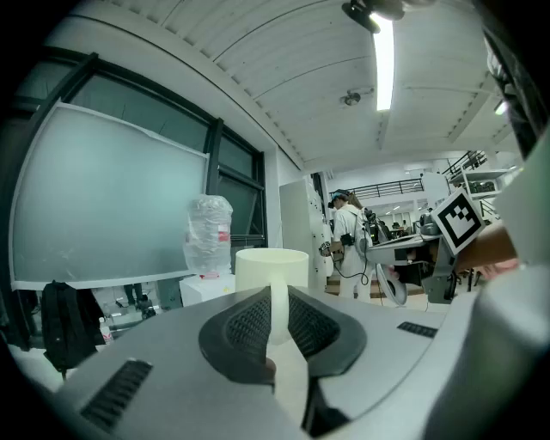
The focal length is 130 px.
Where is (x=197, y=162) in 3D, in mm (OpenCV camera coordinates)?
(-853, -626, 1227)

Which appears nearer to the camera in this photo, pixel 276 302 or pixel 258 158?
pixel 276 302

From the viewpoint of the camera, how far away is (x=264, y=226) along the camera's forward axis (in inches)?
78.01

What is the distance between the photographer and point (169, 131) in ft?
3.229

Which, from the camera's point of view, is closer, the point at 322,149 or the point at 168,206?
the point at 168,206

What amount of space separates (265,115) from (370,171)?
24.023ft

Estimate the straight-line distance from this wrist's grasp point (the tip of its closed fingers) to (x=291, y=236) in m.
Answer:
1.697

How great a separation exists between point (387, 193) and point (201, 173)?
8.258 meters

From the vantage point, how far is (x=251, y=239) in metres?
1.732

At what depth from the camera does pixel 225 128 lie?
1.560 meters

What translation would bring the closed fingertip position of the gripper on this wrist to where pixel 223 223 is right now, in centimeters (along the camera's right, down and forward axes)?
(-30.5, -3.6, 60.9)

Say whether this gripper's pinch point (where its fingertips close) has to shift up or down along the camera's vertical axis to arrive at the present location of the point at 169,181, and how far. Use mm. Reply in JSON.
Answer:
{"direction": "up", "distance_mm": 405}

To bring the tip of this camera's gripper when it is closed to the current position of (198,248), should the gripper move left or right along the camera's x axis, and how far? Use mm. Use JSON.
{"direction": "left", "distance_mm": 407}

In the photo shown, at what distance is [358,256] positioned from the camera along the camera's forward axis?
1.132 meters

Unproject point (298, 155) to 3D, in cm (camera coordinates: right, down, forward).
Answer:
(55.1, -154.5, 286.9)

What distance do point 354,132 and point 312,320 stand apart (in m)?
3.041

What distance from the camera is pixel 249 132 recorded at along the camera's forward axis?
5.721 feet

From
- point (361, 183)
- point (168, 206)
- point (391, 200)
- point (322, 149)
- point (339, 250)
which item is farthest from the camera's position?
point (361, 183)

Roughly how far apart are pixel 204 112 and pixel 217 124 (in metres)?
0.240

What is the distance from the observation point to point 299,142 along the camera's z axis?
2424mm

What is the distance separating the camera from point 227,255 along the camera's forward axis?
2.323 feet

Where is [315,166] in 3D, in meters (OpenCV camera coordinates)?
(1.000, -1.333, 3.002)

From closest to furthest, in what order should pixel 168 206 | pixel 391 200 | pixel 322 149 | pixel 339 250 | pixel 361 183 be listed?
pixel 168 206, pixel 339 250, pixel 322 149, pixel 391 200, pixel 361 183

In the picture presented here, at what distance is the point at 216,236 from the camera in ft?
2.190

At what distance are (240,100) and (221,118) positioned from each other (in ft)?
1.109

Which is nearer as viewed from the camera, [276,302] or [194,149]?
[276,302]

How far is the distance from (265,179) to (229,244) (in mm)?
1615
